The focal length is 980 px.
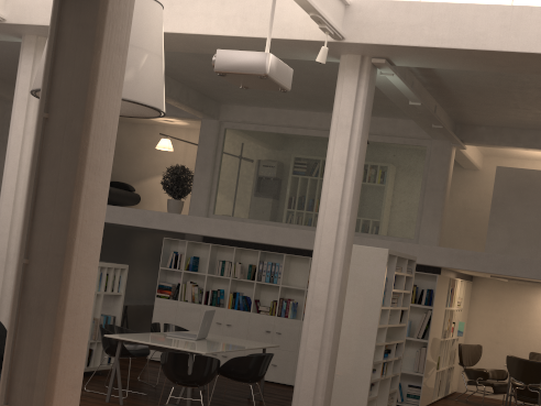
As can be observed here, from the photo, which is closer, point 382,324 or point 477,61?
point 477,61

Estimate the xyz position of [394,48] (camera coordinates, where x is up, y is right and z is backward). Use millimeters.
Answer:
(1821, 1470, -11746)

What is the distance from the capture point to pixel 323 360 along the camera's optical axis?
12.1 m

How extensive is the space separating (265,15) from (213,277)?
27.5 ft

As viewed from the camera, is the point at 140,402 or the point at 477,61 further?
the point at 140,402

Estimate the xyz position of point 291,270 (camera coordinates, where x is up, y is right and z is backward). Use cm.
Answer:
(-131, 42, -1895)

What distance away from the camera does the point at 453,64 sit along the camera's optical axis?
39.7ft

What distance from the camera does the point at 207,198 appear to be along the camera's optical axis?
19.8 metres

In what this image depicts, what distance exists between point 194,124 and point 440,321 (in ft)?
27.6

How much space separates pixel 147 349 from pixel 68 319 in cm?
879

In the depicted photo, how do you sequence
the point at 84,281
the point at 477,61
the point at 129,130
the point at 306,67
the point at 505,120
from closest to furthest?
1. the point at 84,281
2. the point at 477,61
3. the point at 306,67
4. the point at 505,120
5. the point at 129,130

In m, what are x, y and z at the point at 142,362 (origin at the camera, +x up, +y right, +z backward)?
(-3.13, -2.52, -18.99)

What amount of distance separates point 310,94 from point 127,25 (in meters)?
10.9

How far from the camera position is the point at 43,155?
6.35m

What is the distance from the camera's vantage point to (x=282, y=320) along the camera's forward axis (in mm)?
18535

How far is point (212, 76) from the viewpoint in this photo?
17021 mm

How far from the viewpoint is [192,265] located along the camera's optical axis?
19337 millimetres

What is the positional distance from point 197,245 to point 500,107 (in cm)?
679

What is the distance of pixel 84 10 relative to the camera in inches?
250

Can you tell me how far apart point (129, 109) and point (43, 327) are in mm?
4343

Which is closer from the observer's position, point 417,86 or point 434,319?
point 417,86

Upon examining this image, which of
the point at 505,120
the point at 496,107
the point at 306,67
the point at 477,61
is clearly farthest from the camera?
the point at 505,120

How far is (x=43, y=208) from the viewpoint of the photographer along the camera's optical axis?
631 cm
